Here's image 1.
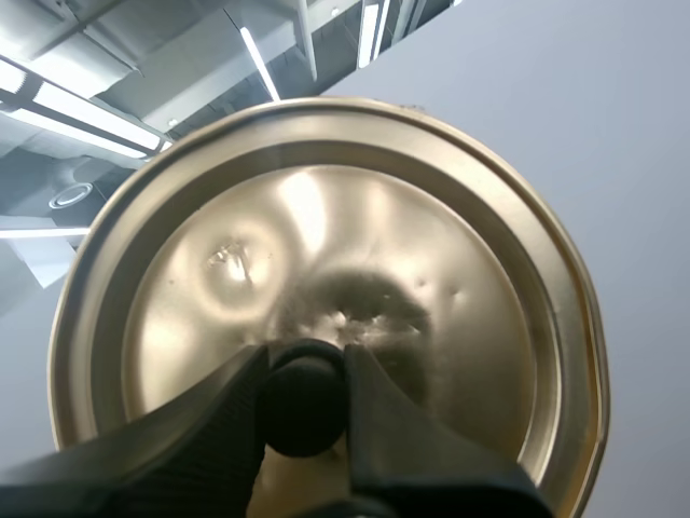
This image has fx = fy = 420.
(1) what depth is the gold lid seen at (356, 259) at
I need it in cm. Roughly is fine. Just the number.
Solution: 14
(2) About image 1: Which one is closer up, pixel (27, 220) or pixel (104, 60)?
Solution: pixel (104, 60)
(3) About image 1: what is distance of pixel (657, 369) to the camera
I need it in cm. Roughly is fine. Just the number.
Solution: 40
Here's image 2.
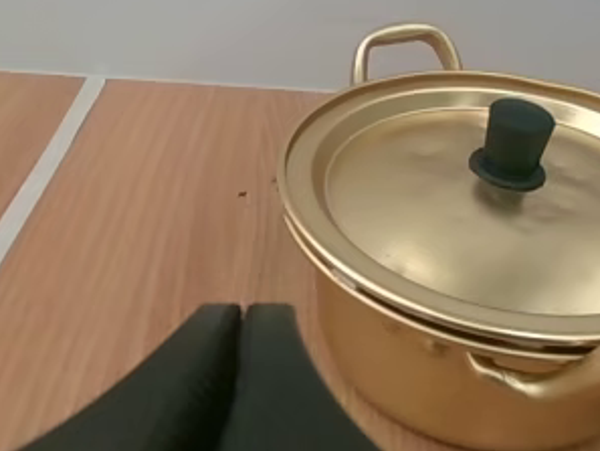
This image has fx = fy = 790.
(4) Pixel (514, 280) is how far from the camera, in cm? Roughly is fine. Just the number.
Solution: 24
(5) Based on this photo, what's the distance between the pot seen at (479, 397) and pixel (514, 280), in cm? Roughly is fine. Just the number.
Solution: 4
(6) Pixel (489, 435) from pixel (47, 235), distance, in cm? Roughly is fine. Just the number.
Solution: 22
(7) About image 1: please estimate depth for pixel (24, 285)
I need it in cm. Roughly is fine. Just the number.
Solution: 260
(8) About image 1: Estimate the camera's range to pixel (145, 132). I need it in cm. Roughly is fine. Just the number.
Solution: 273
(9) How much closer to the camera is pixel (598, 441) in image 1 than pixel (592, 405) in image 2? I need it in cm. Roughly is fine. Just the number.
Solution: 13
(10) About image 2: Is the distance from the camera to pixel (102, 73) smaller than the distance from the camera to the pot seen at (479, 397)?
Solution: Nope
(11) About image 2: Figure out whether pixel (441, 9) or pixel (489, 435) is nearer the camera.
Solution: pixel (489, 435)
